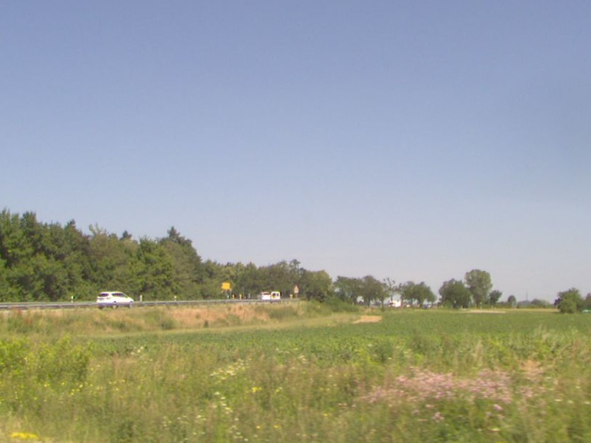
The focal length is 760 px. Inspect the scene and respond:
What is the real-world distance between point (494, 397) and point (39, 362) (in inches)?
325

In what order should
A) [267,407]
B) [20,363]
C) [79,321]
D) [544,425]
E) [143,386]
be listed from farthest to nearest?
[79,321], [20,363], [143,386], [267,407], [544,425]

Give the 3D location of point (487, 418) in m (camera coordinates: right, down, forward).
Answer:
(1.98, 1.98, 7.92)

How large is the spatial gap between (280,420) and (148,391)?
10.2 ft

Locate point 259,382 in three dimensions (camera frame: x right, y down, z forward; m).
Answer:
(-0.52, 2.22, 10.71)

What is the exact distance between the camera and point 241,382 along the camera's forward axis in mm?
10567

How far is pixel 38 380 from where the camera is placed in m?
12.0

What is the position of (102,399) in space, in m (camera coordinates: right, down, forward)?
(-2.54, 2.25, 9.71)

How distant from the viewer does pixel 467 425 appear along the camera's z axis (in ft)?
26.1

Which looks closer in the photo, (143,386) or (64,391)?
(64,391)

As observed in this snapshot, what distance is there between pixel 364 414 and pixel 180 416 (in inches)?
85.1

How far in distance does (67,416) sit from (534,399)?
5546 mm

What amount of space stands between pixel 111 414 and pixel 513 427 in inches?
187

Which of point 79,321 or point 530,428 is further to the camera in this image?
point 79,321

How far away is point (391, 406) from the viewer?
7766mm

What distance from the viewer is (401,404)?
26.4 ft

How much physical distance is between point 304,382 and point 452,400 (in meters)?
1.99

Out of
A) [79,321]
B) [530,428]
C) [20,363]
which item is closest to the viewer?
[530,428]

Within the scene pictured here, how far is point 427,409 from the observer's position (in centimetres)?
838

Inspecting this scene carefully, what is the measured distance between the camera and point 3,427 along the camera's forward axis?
904 cm

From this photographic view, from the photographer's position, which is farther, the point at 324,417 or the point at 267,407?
the point at 267,407

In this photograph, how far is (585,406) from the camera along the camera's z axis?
7.72m

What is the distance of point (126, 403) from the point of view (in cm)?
944
